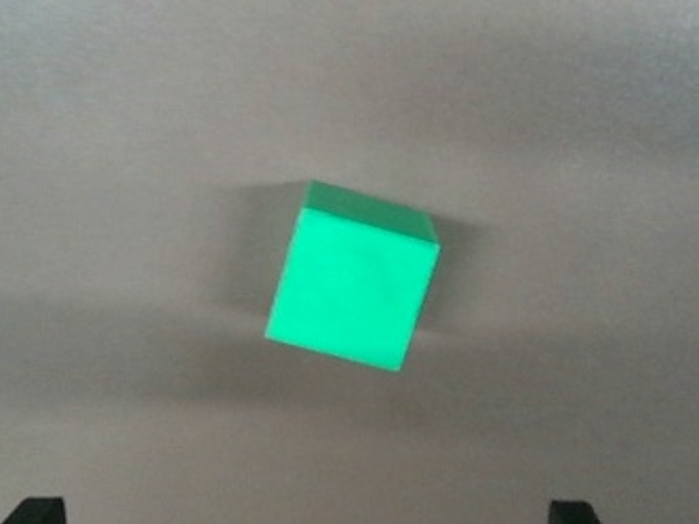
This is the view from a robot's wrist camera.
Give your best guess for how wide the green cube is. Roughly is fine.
Around 0.04 m
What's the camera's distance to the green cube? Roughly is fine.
Around 0.21 m
